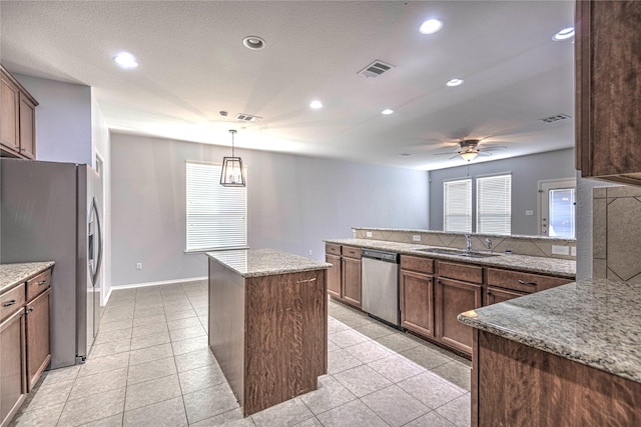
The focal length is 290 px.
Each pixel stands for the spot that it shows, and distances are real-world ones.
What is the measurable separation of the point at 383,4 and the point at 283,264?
1891 mm

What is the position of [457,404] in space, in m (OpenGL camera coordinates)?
(0.94, -1.31, -2.01)

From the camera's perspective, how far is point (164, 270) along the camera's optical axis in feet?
17.6

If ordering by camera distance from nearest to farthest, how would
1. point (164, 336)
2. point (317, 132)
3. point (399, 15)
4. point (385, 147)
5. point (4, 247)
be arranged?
point (399, 15)
point (4, 247)
point (164, 336)
point (317, 132)
point (385, 147)

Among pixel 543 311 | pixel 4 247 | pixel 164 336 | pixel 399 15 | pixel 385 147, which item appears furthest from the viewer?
pixel 385 147

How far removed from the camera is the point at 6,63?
267 centimetres

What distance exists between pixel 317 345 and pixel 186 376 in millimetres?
1142

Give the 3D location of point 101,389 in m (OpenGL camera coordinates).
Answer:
(-1.65, -1.33, -2.21)

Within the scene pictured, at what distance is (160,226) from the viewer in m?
5.37

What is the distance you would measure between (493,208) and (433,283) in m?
5.64

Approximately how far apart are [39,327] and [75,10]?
2.31 m

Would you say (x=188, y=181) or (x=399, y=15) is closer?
(x=399, y=15)

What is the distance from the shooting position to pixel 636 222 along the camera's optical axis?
1494 millimetres

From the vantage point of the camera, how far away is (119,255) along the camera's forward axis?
5.02 meters

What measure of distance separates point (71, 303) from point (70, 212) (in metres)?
0.79

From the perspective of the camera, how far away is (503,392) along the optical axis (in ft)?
3.15

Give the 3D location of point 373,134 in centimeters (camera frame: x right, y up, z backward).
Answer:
(90, 136, -502)

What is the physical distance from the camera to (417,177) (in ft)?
29.6

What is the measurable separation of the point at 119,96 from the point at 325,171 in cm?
460

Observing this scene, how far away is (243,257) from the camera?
254cm

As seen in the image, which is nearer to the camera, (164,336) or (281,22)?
(281,22)

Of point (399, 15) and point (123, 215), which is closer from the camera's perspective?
point (399, 15)

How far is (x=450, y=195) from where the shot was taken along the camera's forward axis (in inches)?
339
